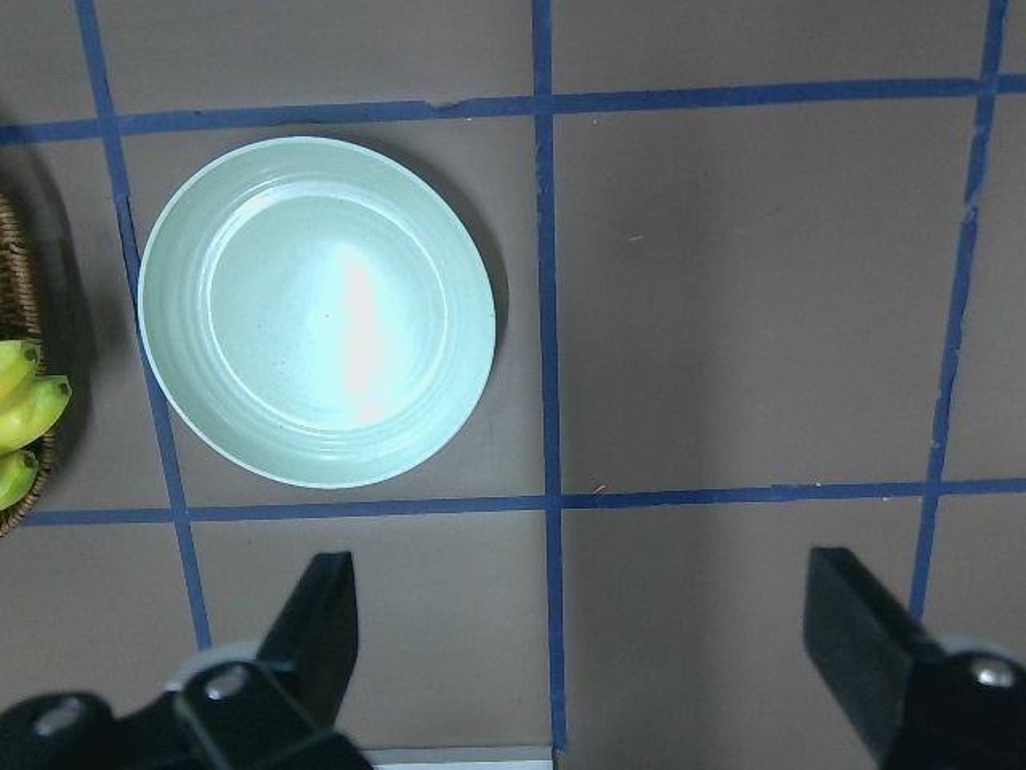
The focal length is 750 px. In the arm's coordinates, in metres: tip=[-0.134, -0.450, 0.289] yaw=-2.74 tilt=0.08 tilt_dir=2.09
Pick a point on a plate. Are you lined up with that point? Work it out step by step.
Plate: pixel (318, 308)
Spot straight below the gripper: (551, 310)
Offset right in the image ~ -0.135 m
Offset up in the image ~ 0.005 m
Image right, in the arm's axes = (cos(yaw), sin(yaw)) = (cos(-2.74), sin(-2.74)) = (-0.920, -0.391)
Image up, in the arm's axes = (-sin(yaw), cos(yaw)) = (0.391, -0.920)
Move = offset right * image right + offset up * image up = -0.135 * (-0.920, -0.391) + 0.005 * (0.391, -0.920) = (0.126, 0.048) m
Goal = tip + move = (-0.134, -0.450) + (0.126, 0.048) = (-0.008, -0.402) m
Distance to move = sqrt(0.126**2 + 0.048**2) = 0.135 m
Lined up (within 0.02 m)? 0.135 >= 0.02, so no
